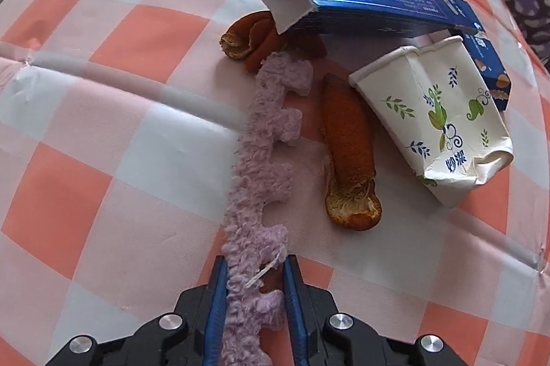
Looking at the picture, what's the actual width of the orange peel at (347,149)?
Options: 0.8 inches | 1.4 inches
0.8 inches
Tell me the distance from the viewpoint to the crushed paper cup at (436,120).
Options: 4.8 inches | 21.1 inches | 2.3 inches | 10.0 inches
4.8 inches
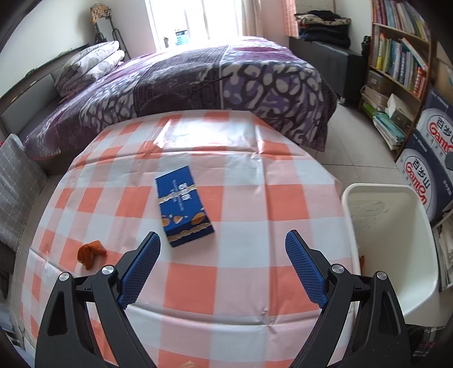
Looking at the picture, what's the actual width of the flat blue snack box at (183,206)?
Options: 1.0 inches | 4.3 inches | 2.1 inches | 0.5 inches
2.1 inches
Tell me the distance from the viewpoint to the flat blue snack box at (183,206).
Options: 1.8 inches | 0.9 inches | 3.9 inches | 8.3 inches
8.3 inches
